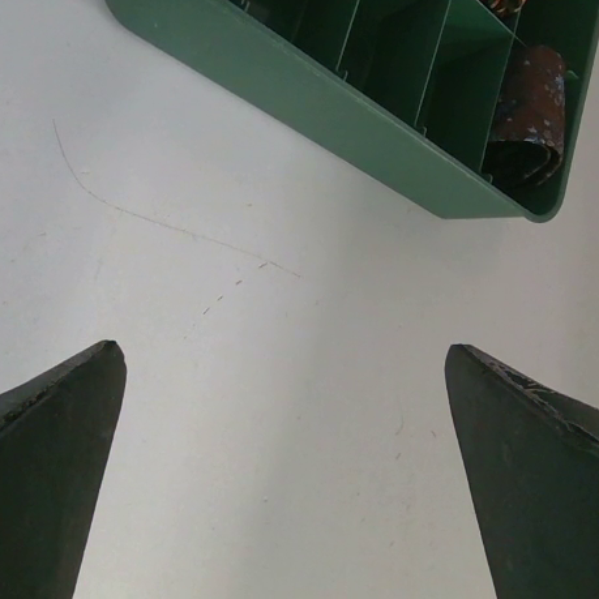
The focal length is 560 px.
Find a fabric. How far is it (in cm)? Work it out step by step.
Pixel: (525, 155)
Edge pixels: (516, 189), (549, 48)
Size in pixels = √((549 − 516)² + (189 − 48)²) = 145 px
Real size ≈ 9.1 cm
Depth = focal length × real size / size in pixels = 560 × 9.1 / 145 = 35.1 cm
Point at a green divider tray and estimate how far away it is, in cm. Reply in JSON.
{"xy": [367, 54], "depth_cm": 38.0}
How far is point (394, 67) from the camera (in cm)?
35.3
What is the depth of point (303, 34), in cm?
34.4
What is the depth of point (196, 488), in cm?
32.3
